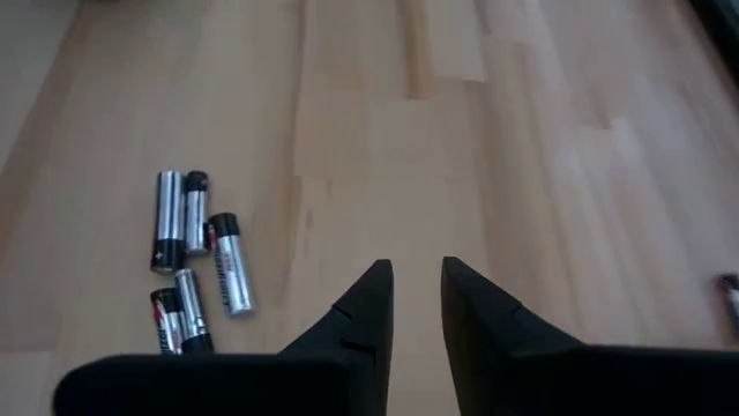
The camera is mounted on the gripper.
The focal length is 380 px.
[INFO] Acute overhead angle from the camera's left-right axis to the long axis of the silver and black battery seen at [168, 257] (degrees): 82
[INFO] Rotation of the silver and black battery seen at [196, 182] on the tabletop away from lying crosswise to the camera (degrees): 80
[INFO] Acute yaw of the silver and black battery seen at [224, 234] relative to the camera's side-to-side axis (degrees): 70
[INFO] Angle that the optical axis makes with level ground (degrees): 62
